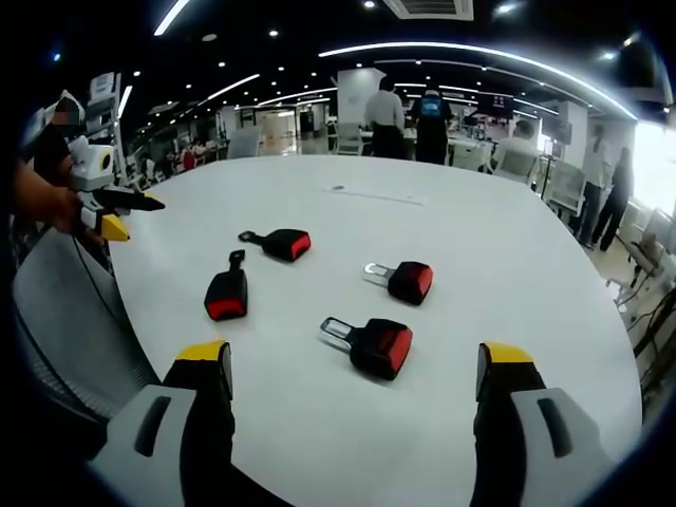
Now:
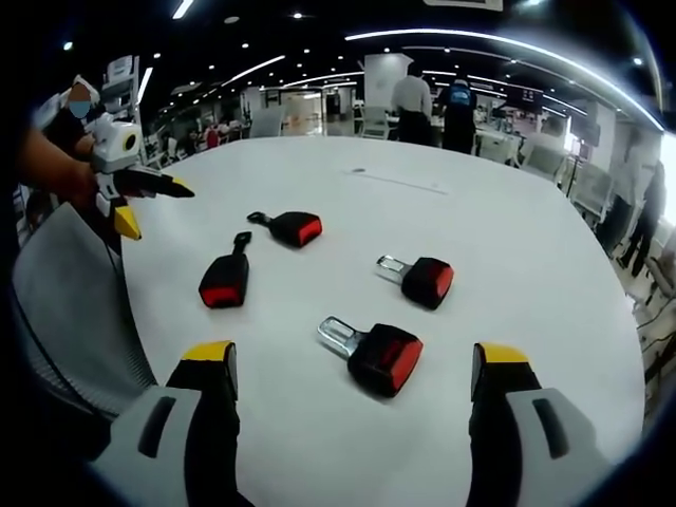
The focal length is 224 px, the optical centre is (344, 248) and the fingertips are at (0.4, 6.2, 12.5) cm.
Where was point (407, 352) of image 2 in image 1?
[400, 339]
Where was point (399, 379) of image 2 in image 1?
[397, 362]
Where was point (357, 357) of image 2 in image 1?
[358, 347]
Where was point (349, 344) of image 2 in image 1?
[348, 339]
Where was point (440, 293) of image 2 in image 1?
[423, 290]
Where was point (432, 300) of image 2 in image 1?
[416, 297]
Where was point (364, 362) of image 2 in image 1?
[365, 350]
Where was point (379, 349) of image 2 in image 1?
[375, 340]
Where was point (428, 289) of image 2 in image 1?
[411, 288]
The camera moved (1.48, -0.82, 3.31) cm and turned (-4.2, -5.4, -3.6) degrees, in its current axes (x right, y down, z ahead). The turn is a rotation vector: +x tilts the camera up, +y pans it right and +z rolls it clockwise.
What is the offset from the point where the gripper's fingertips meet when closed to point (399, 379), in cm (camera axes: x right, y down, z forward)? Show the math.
Same point in image 1: (397, 362)
Lens distortion: too large to triangulate
Depth ≈ 14.4 cm
Right of the camera ≈ 4.1 cm
Down from the camera ≈ 9.9 cm
Offset = (right, down, depth) - fingertips = (4.1, 9.9, 14.4) - (0.4, 6.2, 12.5) = (3.7, 3.7, 1.9) cm
Between the fingers? no
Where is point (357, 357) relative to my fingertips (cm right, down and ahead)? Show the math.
Same point in image 1: (358, 347)
Lens distortion: small
Corrected for the turn = (358, 347) rotated by (4.2, 5.4, 3.6) degrees = (373, 330)
Disparity in y = 330 - 357 = -27 px
Pixels from centre = 330 - 248 = 82 px
Depth = (focal length * move down - pixels from centre * move ahead) / disparity = (224 * (-0.82) - 82 * 3.31) / (-27) = (-183.68 - 271.42) / (-27) = -455.1 / (-27) = 16.9 cm
Right of the camera ≈ 1.0 cm
Down from the camera ≈ 9.1 cm
Offset = (right, down, depth) - fingertips = (1.0, 9.1, 16.9) - (0.4, 6.2, 12.5) = (0.6, 2.9, 4.4) cm
Between the fingers? no
